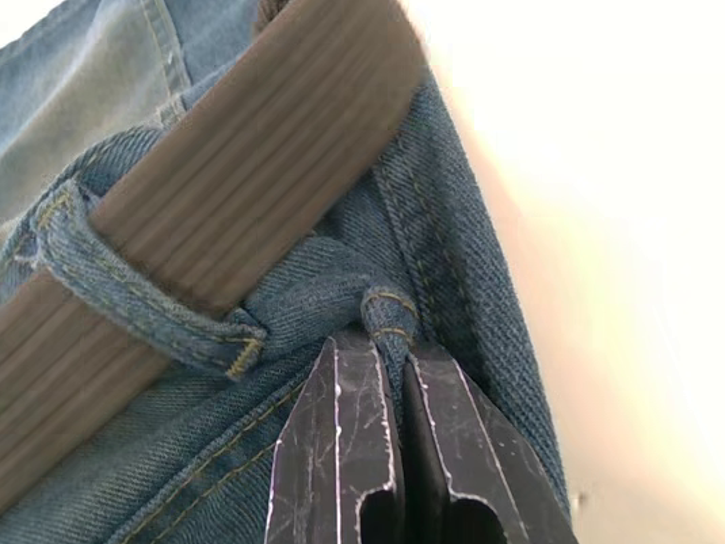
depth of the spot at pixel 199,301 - 104 mm
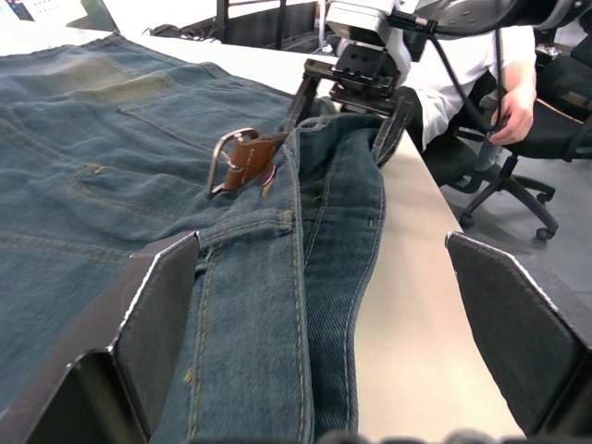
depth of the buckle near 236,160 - 228 mm
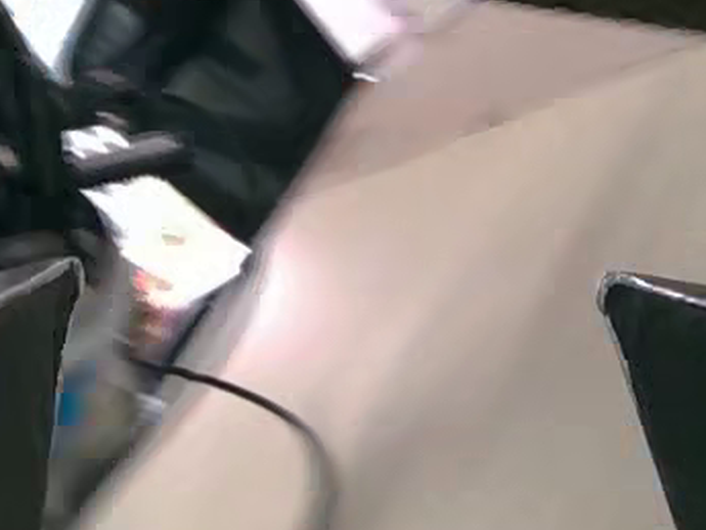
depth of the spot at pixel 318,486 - 367 mm
